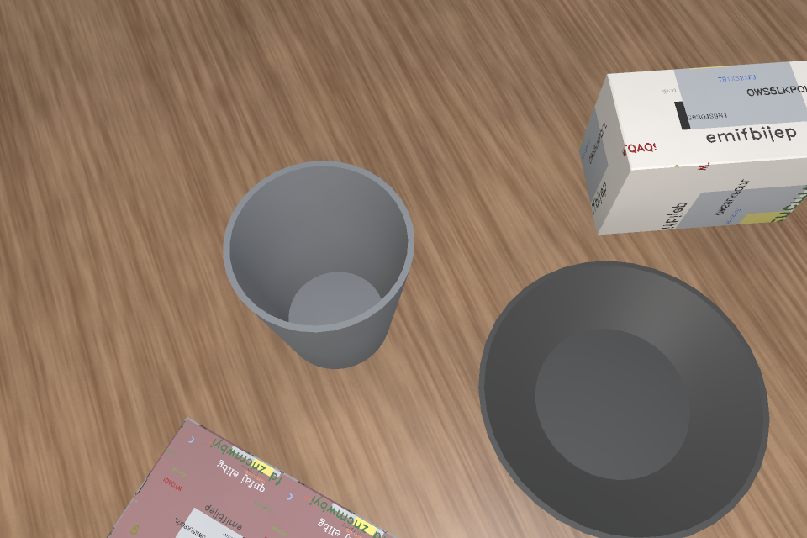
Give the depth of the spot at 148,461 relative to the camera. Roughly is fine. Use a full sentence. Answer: In this image, the depth of the spot at 148,461 is roughly 39 cm.
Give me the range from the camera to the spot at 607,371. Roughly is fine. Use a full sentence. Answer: The scene depth at the spot at 607,371 is 40 cm.
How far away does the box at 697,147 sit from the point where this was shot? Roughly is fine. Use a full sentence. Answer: Measured from the camera, the box at 697,147 is 38 cm away.
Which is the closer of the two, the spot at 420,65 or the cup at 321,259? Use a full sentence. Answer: Of the two, the spot at 420,65 and the cup at 321,259, the one nearest the camera is the cup at 321,259.
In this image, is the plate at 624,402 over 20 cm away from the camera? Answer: yes
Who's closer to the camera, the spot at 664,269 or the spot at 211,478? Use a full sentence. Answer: Of the spot at 211,478 and the spot at 664,269, the one nearer the lens is the spot at 211,478.
